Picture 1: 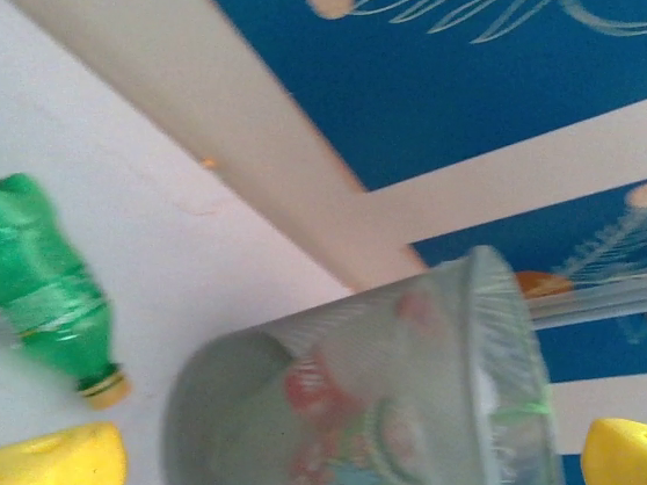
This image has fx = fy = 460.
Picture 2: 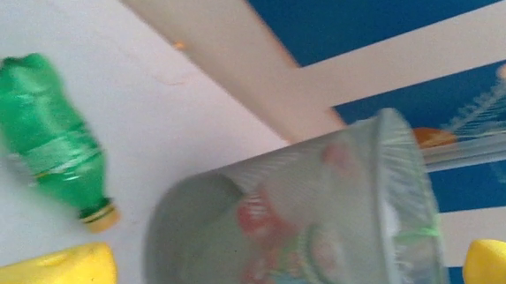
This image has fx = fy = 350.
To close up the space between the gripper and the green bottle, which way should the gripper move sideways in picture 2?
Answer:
Left.
